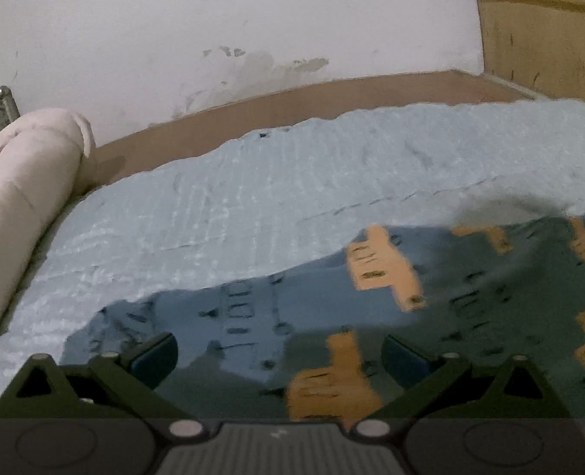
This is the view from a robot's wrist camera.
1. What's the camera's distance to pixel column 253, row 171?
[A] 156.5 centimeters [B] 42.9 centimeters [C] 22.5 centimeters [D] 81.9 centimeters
B
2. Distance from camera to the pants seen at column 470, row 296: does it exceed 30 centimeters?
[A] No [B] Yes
A
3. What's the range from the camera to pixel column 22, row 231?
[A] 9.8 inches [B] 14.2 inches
B
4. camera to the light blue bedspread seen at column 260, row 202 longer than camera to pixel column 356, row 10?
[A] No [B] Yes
A
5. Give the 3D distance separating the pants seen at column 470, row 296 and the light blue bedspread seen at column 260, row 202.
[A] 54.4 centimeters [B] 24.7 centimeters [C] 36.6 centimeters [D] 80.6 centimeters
B
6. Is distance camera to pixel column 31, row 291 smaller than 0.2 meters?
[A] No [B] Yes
A
